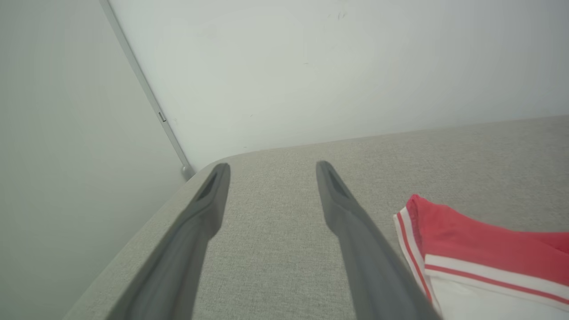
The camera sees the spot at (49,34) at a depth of 50 centimetres.
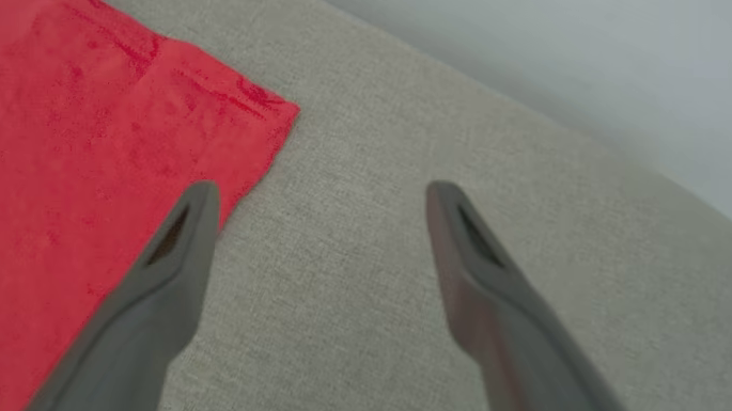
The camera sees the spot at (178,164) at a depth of 27 centimetres.
